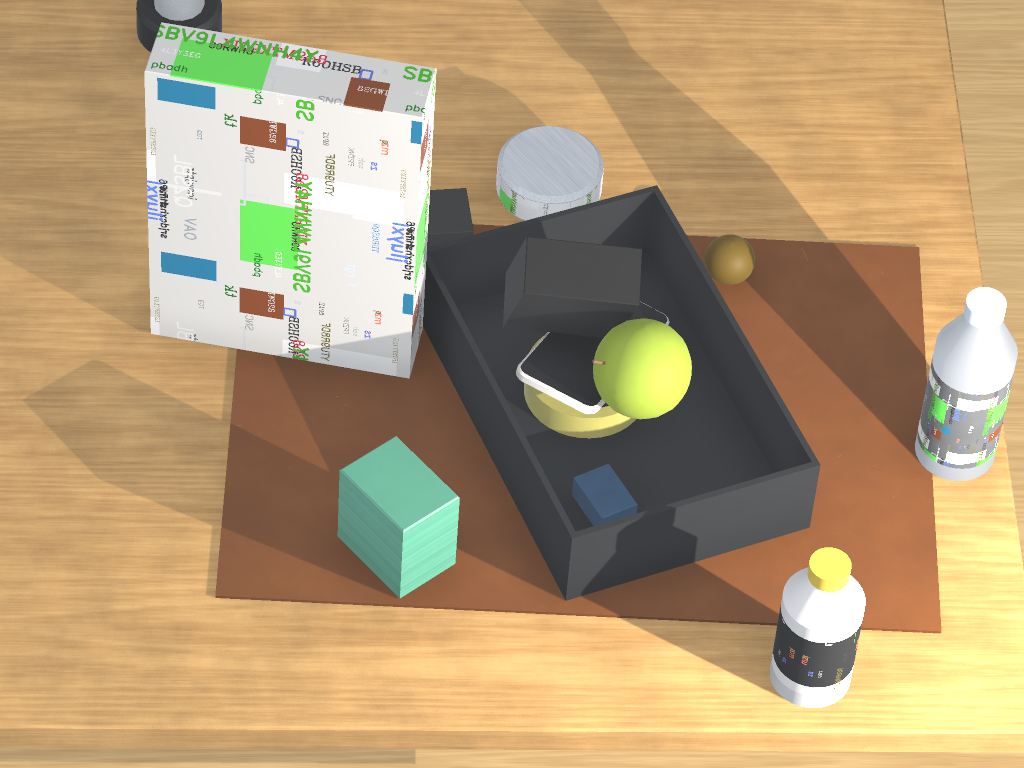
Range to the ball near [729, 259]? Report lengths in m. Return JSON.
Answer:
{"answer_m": 3.17}
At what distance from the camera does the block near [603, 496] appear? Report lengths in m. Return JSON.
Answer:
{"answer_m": 3.02}
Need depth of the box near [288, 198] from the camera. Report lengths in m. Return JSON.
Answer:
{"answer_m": 2.98}
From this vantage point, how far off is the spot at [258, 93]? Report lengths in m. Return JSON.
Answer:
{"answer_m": 2.91}
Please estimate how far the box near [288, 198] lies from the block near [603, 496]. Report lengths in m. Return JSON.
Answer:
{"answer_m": 0.32}
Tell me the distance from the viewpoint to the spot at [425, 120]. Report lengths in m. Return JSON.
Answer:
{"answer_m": 2.92}
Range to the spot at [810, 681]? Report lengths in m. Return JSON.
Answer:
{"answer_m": 2.91}
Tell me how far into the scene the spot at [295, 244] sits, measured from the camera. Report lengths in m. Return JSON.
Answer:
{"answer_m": 3.02}
